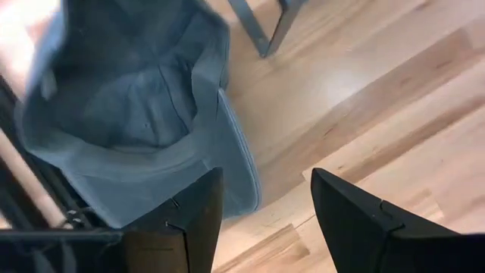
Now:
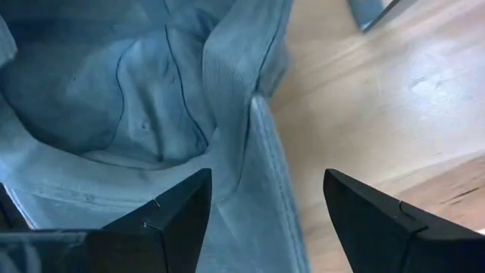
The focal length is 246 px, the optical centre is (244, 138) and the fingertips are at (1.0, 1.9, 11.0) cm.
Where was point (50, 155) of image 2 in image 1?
[90, 150]
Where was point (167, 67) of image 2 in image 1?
[161, 87]
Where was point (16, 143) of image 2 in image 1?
[66, 144]
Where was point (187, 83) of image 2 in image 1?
[173, 95]
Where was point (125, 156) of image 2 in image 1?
[134, 146]
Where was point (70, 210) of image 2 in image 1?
[106, 183]
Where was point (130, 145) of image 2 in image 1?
[134, 140]
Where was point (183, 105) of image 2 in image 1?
[171, 109]
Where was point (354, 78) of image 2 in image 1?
[264, 82]
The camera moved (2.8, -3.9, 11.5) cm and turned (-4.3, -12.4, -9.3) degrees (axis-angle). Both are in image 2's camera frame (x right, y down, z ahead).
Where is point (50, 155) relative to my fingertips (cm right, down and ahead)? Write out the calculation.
Same point in image 1: (90, 150)
Lens distortion: small
With the camera's turn undone = (90, 150) rotated by (4.3, 12.4, 9.3) degrees = (157, 113)
Shift in x = 157 - 50 = 107 px
Pixels from centre = 157 - 244 = -87 px
Depth = (focal length × move right - pixels from centre × move ahead) / shift = (246 × 2.8 - (-87) × 11.5) / 107 = (688.8 - (-1000.5)) / 107 = 1689.3 / 107 = 15.8 cm
Right of the camera = (x - centre x) × depth / focal length = (50 - 244) × 15.8 / 246 = -12.5 cm
Down from the camera = (y - centre y) × depth / focal length = (155 - 138) × 15.8 / 246 = 1.1 cm
Offset = (right, down, depth) - fingertips = (-12.5, 1.1, 15.8) - (1.0, 1.9, 11.0) = (-13.5, -0.8, 4.8) cm
Is that point where the fingertips would close? no
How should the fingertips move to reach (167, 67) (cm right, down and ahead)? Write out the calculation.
Same point in image 1: (161, 87)
Lens distortion: small
With the camera's turn undone = (161, 87) rotated by (4.3, 12.4, 9.3) degrees = (226, 62)
Shift in x = 226 - 167 = 59 px
Pixels from centre = 226 - 244 = -18 px
Depth = (focal length × move right - pixels from centre × move ahead) / shift = (246 × 2.8 - (-18) × 11.5) / 59 = (688.8 - (-207)) / 59 = 895.8 / 59 = 15.2 cm
Right of the camera = (x - centre x) × depth / focal length = (167 - 244) × 15.2 / 246 = -4.8 cm
Down from the camera = (y - centre y) × depth / focal length = (67 - 138) × 15.2 / 246 = -4.4 cm
Offset = (right, down, depth) - fingertips = (-4.8, -4.4, 15.2) - (1.0, 1.9, 11.0) = (-5.8, -6.3, 4.2) cm
Is that point where the fingertips would close? no
